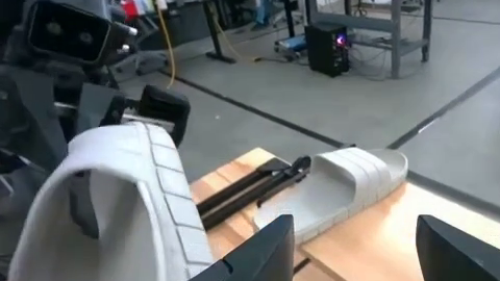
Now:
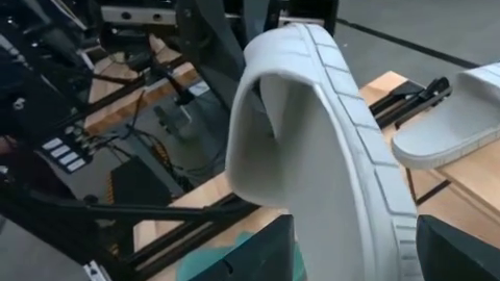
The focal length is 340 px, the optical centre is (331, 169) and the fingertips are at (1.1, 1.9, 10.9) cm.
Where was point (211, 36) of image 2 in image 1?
[30, 124]
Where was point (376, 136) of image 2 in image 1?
[197, 235]
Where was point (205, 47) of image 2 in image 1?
[20, 133]
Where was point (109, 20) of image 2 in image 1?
out of view
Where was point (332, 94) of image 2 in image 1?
[158, 193]
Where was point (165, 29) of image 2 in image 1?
out of view
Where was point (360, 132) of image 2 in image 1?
[180, 232]
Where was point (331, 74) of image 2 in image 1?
[162, 174]
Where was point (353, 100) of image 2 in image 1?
[180, 199]
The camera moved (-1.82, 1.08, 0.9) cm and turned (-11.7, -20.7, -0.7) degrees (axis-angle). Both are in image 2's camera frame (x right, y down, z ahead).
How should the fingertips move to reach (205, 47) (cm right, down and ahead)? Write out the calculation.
Same point in image 1: (20, 133)
Lens distortion: small, but the shift is too small to rely on once the turn is undone
Depth by eye ≈ 25.4 cm
Right of the camera = (x - centre x) * depth / focal length = (205 - 331) * 25.4 / 340 = -9.4 cm
Down from the camera = (y - centre y) * depth / focal length = (47 - 169) * 25.4 / 340 = -9.1 cm
Offset = (right, down, depth) - fingertips = (-9.4, -9.1, 25.4) - (1.1, 1.9, 10.9) = (-10.5, -11.0, 14.5) cm
Between the fingers? no
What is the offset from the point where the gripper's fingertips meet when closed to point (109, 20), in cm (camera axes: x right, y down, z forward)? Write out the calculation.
Same point in image 1: out of view, so can't triangulate
Depth by eye ≈ 23.5 cm
Right of the camera ≈ -15.5 cm
Down from the camera ≈ -10.4 cm
Offset = (right, down, depth) - fingertips = (-15.5, -10.4, 23.5) - (1.1, 1.9, 10.9) = (-16.6, -12.3, 12.6) cm
Between the fingers? no
